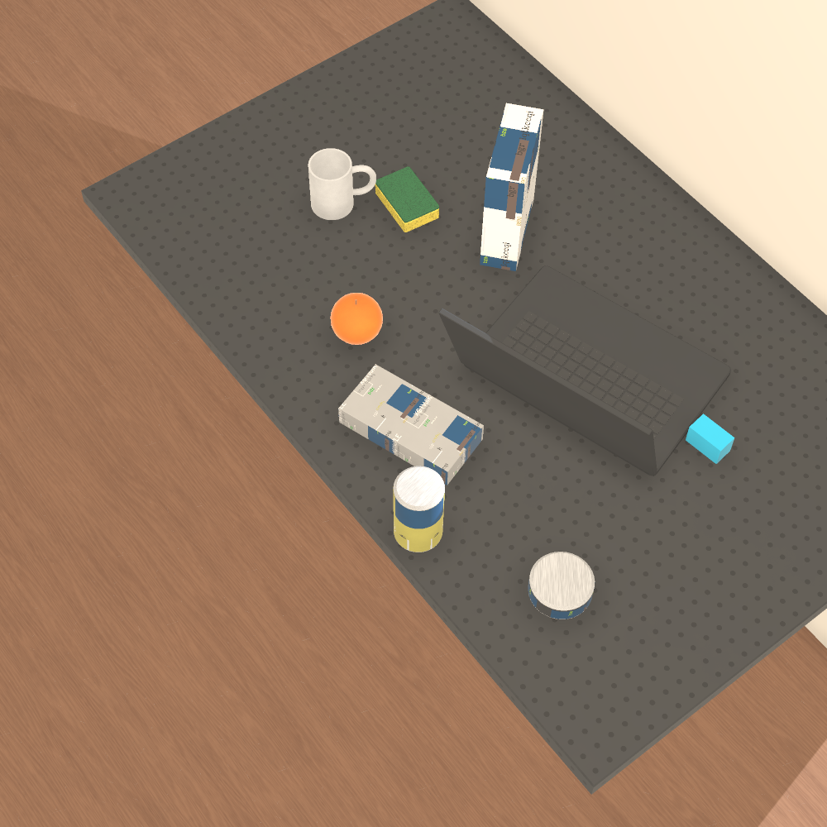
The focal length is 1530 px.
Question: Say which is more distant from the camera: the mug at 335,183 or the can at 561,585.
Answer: the mug

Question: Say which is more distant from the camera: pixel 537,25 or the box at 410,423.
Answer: pixel 537,25

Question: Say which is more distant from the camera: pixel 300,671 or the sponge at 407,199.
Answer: pixel 300,671

